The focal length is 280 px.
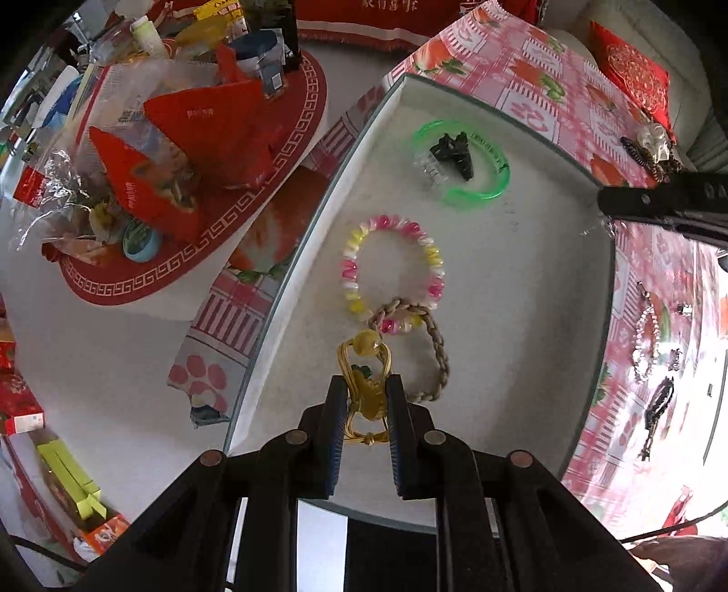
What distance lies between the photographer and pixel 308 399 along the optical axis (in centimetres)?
16.0

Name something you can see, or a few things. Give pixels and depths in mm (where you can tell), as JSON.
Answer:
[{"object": "yellow cord charm", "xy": [366, 392]}, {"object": "shallow grey tray", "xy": [523, 292], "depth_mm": 178}, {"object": "green bangle", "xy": [502, 181]}]

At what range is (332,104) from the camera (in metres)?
0.43

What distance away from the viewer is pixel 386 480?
157mm

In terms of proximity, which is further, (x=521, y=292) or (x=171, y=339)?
(x=171, y=339)

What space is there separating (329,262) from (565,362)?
189 millimetres

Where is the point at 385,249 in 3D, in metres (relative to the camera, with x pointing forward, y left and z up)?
(0.172, -0.011, 0.038)

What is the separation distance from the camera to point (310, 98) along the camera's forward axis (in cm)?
42.3

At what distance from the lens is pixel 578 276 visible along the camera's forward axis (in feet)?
0.60

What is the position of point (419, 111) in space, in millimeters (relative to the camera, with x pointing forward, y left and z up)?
(188, -44, 166)

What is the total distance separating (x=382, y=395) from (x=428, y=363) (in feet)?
0.20

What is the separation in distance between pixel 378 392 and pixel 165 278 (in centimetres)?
43.0

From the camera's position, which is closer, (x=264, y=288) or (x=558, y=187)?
(x=264, y=288)

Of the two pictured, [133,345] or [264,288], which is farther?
[133,345]

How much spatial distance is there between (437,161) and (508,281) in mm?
100

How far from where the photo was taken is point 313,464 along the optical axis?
6.7 cm

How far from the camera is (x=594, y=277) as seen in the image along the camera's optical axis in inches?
6.91

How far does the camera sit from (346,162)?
0.489 ft
